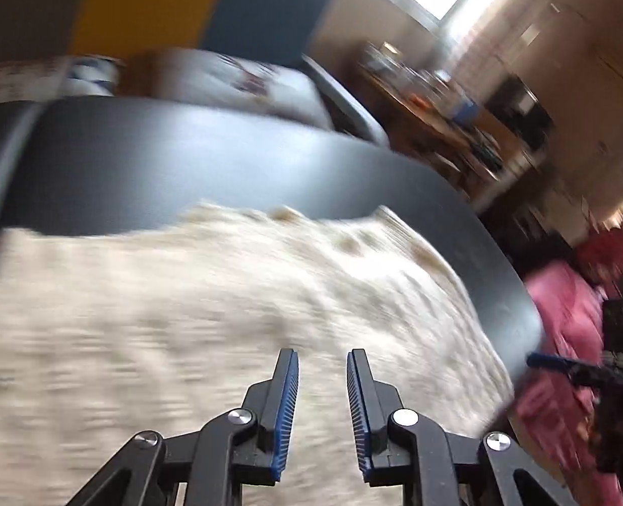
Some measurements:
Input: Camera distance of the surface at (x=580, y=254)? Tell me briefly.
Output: Roughly 155.6 centimetres from the viewpoint.
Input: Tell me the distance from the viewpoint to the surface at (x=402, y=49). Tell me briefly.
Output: 132.1 centimetres from the camera.
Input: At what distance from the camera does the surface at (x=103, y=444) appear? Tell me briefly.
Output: Looks like 11.5 centimetres.
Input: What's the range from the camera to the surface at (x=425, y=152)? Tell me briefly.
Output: I'd estimate 129.0 centimetres.
